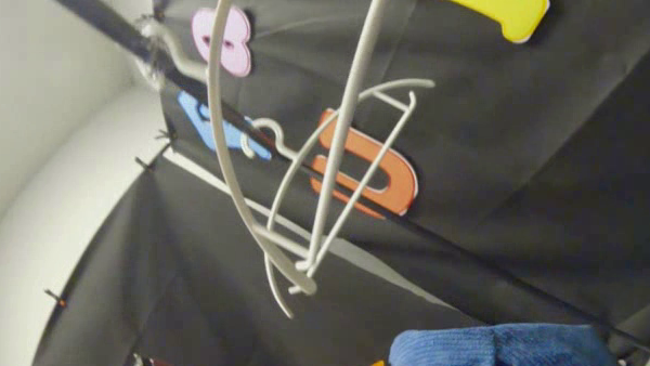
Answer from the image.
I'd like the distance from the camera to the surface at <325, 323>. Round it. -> Around 96 cm.
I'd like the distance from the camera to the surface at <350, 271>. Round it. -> Around 88 cm.
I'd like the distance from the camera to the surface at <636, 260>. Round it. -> Around 48 cm.
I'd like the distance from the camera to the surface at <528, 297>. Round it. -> Around 66 cm.
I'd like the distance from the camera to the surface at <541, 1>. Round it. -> Around 38 cm.
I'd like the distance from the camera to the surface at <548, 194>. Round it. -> Around 54 cm.
